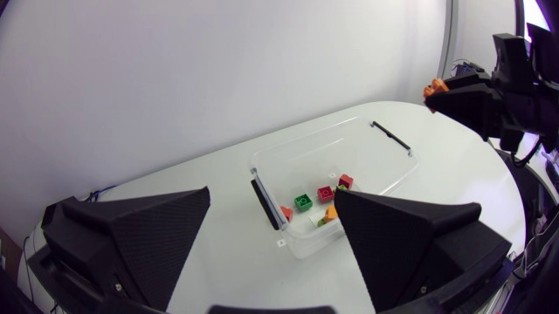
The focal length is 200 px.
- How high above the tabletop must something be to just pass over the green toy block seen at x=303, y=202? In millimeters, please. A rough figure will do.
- 26 millimetres
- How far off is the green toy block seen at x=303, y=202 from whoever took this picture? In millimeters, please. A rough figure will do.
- 435 millimetres
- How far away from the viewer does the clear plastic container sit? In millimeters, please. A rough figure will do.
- 397 millimetres
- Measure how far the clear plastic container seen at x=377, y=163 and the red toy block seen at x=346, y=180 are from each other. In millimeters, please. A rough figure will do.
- 92 millimetres
